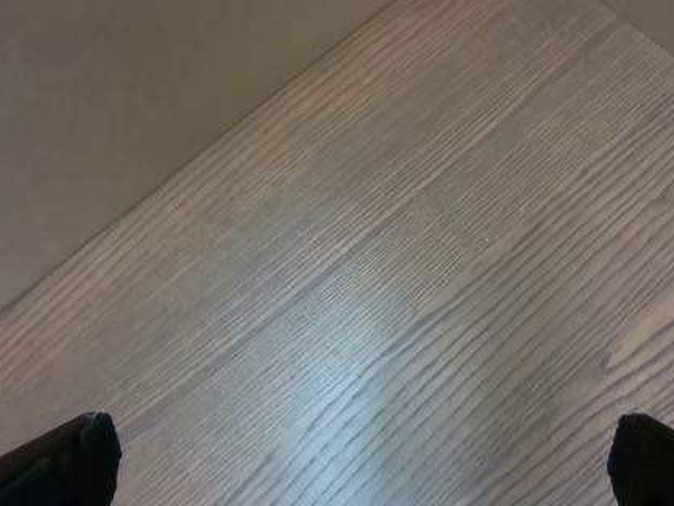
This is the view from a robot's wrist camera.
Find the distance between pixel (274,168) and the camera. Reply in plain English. Roughly 485 millimeters from the viewpoint.
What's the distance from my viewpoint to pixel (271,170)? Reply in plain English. It's 485 millimeters away.
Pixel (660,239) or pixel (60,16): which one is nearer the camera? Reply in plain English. pixel (60,16)
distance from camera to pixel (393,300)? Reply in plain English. Roughly 438 millimeters.
